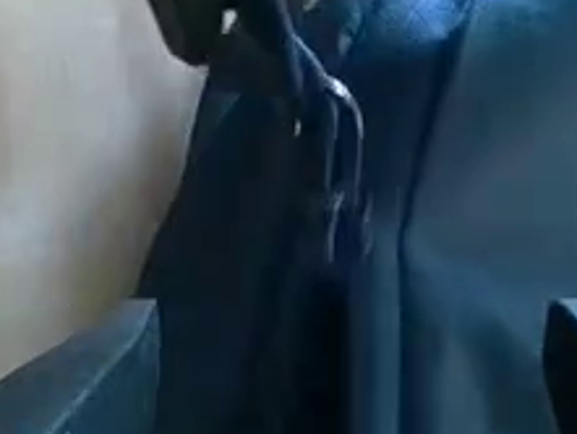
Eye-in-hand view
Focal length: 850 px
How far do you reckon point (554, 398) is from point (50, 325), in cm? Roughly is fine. 12 cm.
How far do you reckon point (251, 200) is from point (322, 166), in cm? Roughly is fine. 2 cm.
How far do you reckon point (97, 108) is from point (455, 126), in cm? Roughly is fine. 11 cm.
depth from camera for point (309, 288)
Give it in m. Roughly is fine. 0.12 m.
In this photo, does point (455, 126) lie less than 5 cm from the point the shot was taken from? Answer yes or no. No.
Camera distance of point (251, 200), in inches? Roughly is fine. 5 in.
